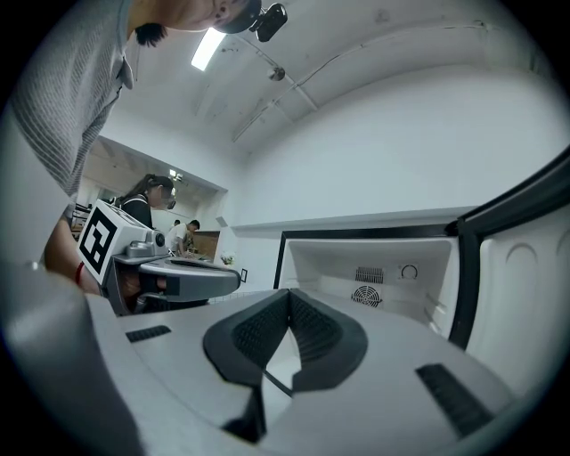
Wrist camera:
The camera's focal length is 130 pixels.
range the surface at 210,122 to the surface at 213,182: 1.247 m
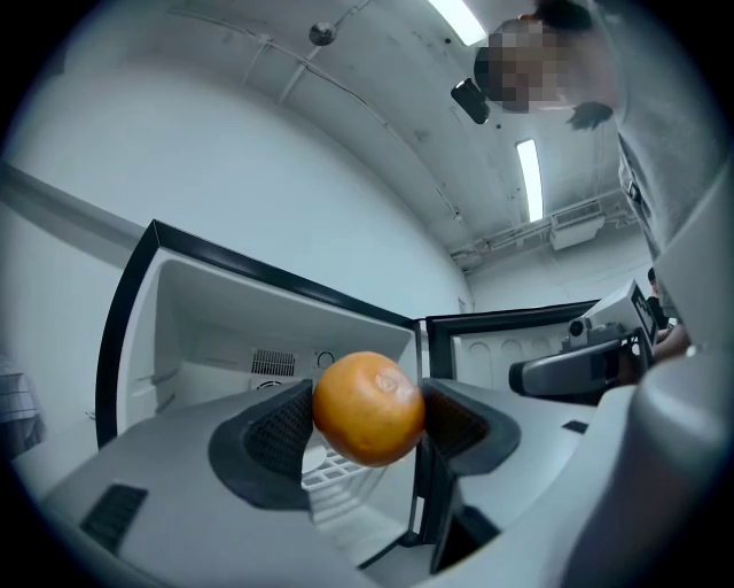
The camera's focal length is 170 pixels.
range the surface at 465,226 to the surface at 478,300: 1.542 m
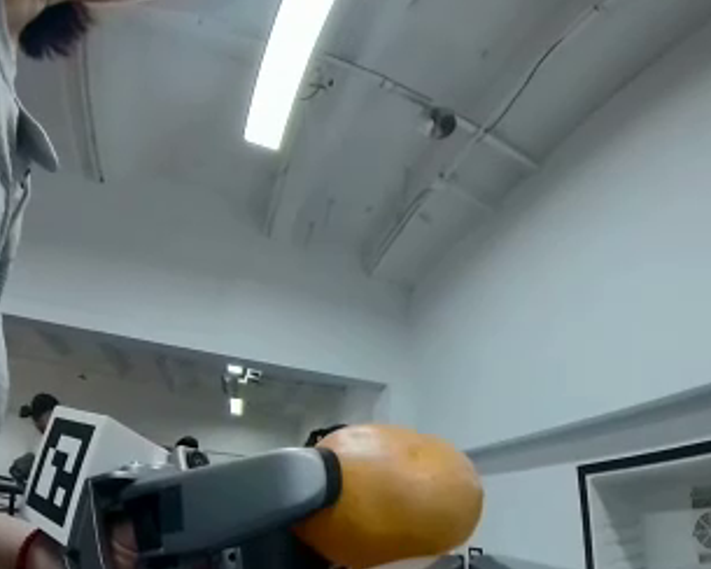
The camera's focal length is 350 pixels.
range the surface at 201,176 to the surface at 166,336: 1.323 m
